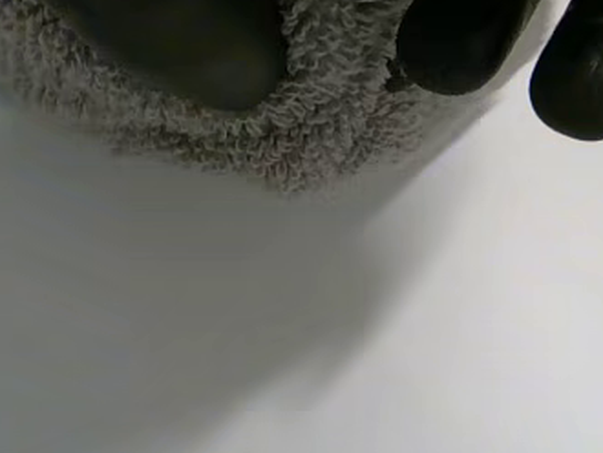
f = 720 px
Can you estimate how far the surface at x=368, y=346 is from the surface at x=476, y=329?
Options: 0.043 m | 0.026 m
0.043 m
Range to the surface at x=368, y=346?
Options: 0.193 m | 0.107 m
0.193 m
Estimate how far from the lens the surface at x=476, y=329 is.
Options: 0.218 m | 0.109 m
0.218 m
Can you tell how far the surface at x=539, y=198 is from the camera?
Options: 0.268 m | 1.177 m | 0.128 m | 0.561 m
0.268 m
Can you see whether the surface at x=455, y=331 or the surface at x=534, y=189 is farther from the camera?
Options: the surface at x=534, y=189 | the surface at x=455, y=331
the surface at x=534, y=189
Say the depth of the surface at x=596, y=402.
Options: 0.233 m | 0.486 m | 0.054 m | 0.112 m
0.233 m
Where along the depth axis is the surface at x=519, y=150, counting from the camera?
Options: 0.598 m | 0.273 m | 1.311 m
0.273 m
